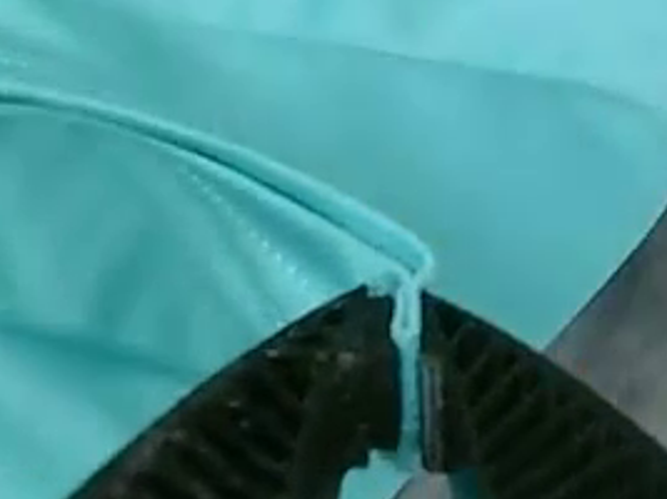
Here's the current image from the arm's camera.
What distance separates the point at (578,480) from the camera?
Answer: 103 mm
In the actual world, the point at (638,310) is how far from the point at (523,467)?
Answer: 179 mm
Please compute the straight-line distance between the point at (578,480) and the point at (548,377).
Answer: 18 mm
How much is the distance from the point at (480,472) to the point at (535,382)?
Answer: 15 mm
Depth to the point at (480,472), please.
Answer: 108 mm
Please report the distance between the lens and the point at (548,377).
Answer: 119 mm
